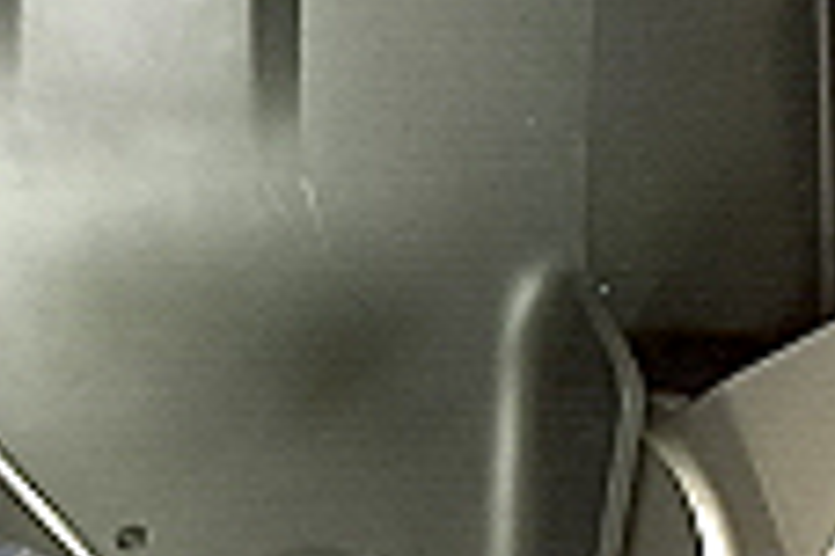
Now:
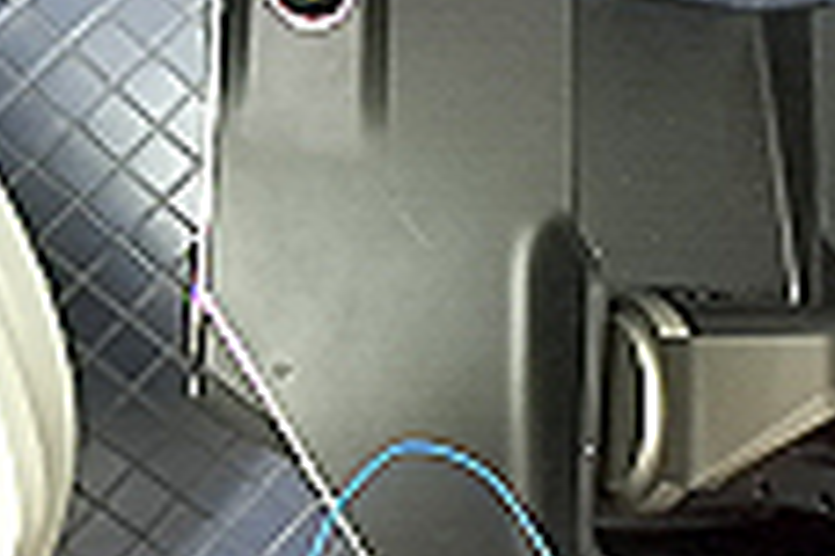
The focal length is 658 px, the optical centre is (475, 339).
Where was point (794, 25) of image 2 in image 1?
out of view
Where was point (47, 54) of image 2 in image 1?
out of view
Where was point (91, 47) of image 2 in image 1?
out of view
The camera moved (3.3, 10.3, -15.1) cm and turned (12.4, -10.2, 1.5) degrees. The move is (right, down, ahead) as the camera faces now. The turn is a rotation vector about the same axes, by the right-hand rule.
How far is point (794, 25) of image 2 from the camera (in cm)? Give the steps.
In image 1: out of view, so can't triangulate
Estimated depth ~ 49.9 cm
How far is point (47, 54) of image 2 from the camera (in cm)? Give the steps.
In image 1: out of view, so can't triangulate
Estimated depth ~ 60.8 cm
